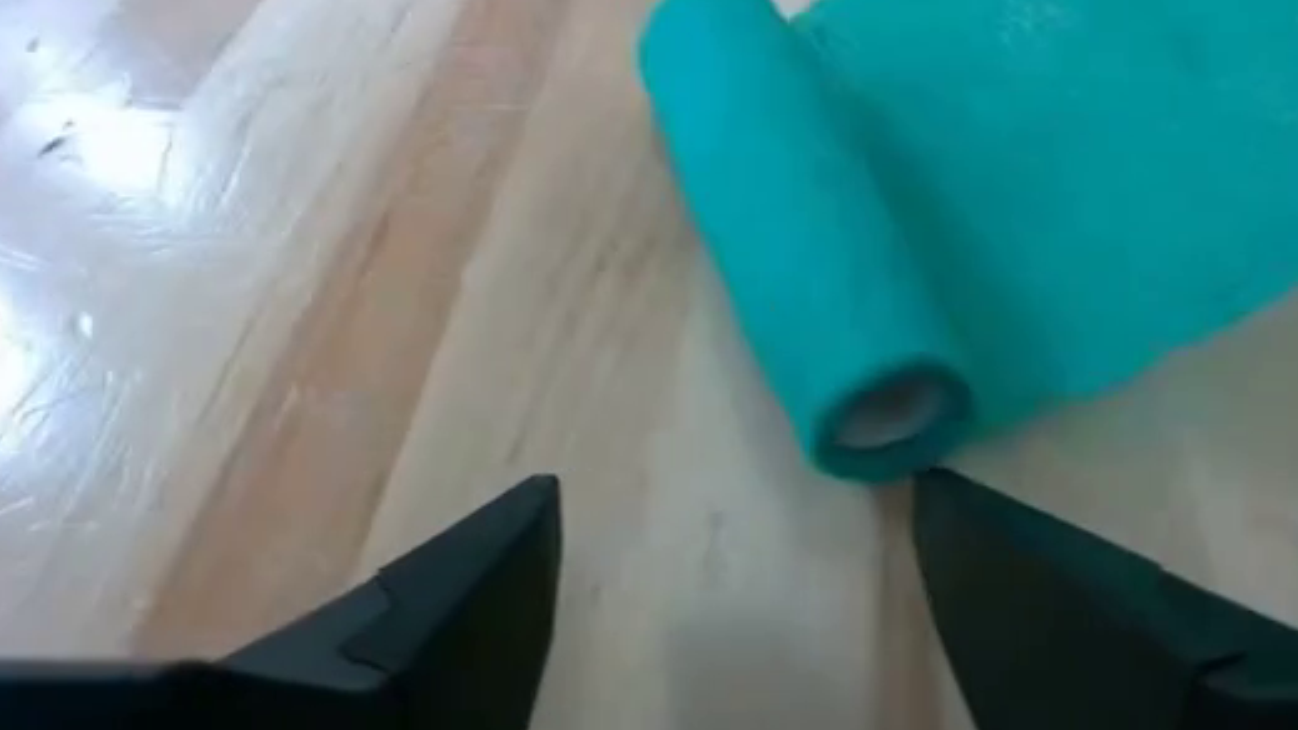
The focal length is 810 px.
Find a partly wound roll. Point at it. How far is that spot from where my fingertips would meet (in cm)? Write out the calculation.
Where the fingertips would meet: at (730, 508), depth: about 11.0 cm
Partly wound roll: at (840, 315), depth: about 10.8 cm
Ahead = object depth - fingertip depth = 10.8 - 11.0 = -0.2 cm
Right of the fingertips: about 1.5 cm
Down from the fingertips: about -2.6 cm
Total distance = sqrt(ahead^2 + right^2 + down^2) = sqrt((-0.2)^2 + 1.5^2 + (-2.6)^2) = 3.0 cm
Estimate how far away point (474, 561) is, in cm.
7.7
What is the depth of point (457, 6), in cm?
21.1
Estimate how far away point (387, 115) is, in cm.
18.7
